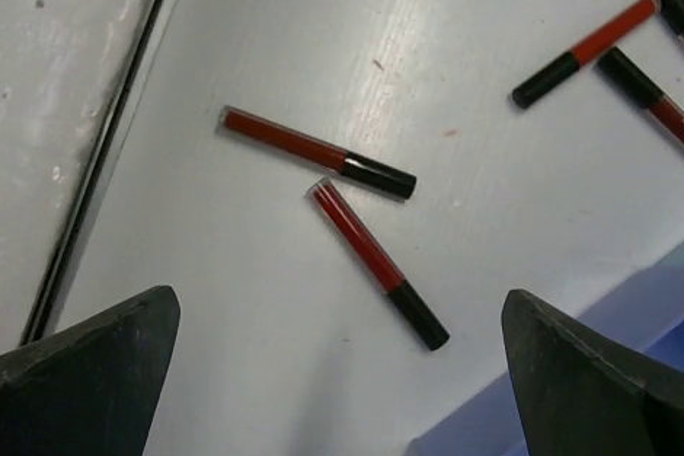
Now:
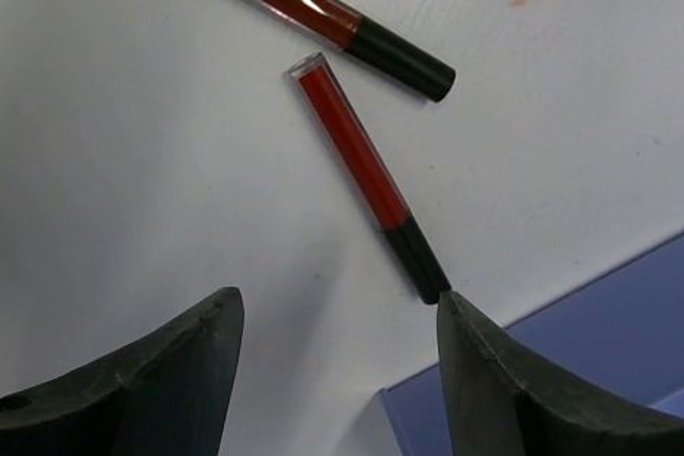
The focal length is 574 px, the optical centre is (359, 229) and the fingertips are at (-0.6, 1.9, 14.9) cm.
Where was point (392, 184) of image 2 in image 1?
[388, 259]
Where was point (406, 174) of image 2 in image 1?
[399, 254]
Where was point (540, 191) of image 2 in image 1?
[504, 257]
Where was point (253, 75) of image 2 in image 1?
[284, 199]
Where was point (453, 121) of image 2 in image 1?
[424, 213]
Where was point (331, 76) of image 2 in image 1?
[334, 190]
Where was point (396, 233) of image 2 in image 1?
[398, 295]
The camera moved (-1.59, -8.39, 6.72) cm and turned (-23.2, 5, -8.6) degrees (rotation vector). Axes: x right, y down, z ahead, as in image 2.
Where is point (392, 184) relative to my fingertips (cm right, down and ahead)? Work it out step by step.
Same point in image 1: (388, 259)
Lens distortion: small
Corrected for the turn = (388, 259) rotated by (23.2, -5, 8.6) degrees = (351, 19)
Parallax in y = 19 − 184 = -165 px
Pixels from centre = 19 − 229 = -210 px
Depth = (focal length × move down − pixels from centre × move ahead) ÷ parallax = (574 × (-8.39) − (-210) × 6.72) ÷ (-165) = (-4815.86 − (-1411.2)) ÷ (-165) = -3404.66 ÷ (-165) = 20.6 cm
Right of the camera = (x − centre x) × depth ÷ focal length = (392 − 359) × 20.6 ÷ 574 = 1.2 cm
Down from the camera = (y − centre y) × depth ÷ focal length = (184 − 229) × 20.6 ÷ 574 = -1.6 cm
From the fingertips = (right, down, depth) − fingertips = (1.2, -1.6, 20.6) − (-0.6, 1.9, 14.9) = (1.8, -3.5, 5.7) cm
Between the fingers? no
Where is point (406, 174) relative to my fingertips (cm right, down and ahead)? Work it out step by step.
Same point in image 1: (399, 254)
Lens distortion: small
Corrected for the turn = (399, 254) rotated by (23.2, -5, 8.6) degrees = (363, 15)
Parallax in y = 15 − 174 = -159 px
Pixels from centre = 15 − 229 = -214 px
Depth = (focal length × move down − pixels from centre × move ahead) ÷ parallax = (574 × (-8.39) − (-214) × 6.72) ÷ (-159) = (-4815.86 − (-1438.08)) ÷ (-159) = -3377.78 ÷ (-159) = 21.2 cm
Right of the camera = (x − centre x) × depth ÷ focal length = (406 − 359) × 21.2 ÷ 574 = 1.7 cm
Down from the camera = (y − centre y) × depth ÷ focal length = (174 − 229) × 21.2 ÷ 574 = -2.0 cm
From the fingertips = (right, down, depth) − fingertips = (1.7, -2.0, 21.2) − (-0.6, 1.9, 14.9) = (2.3, -3.9, 6.3) cm
Between the fingers? no
